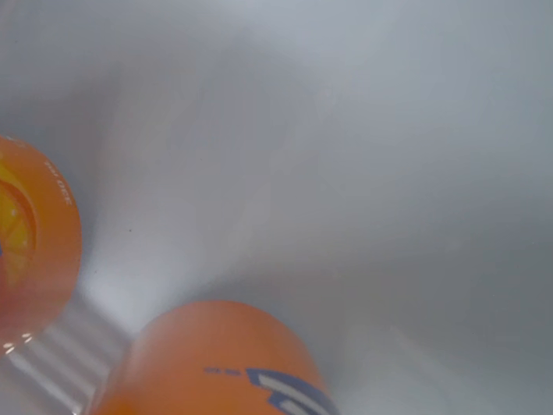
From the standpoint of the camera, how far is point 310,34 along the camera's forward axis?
0.161 metres

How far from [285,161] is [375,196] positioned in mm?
28

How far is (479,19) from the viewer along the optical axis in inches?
6.32

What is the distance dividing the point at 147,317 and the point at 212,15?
0.090 meters

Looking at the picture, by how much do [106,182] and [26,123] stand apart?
33mm

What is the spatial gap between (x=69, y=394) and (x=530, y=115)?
16.1 cm

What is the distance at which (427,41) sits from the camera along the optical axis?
0.161m

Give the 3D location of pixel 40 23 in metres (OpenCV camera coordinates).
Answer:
(-0.077, -0.055, 0.161)

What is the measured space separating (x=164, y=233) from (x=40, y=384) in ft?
0.208

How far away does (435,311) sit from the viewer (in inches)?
6.36

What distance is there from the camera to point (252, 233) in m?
0.162

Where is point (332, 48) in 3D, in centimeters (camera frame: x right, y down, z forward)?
(1.5, -4.3, 16.1)

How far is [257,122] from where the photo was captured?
161 mm

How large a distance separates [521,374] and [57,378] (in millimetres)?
142

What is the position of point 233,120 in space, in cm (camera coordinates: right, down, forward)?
(-1.4, -2.4, 16.1)

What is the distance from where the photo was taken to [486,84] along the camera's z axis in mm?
161

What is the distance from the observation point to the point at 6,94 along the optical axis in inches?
6.38

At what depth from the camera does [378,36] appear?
0.527 feet
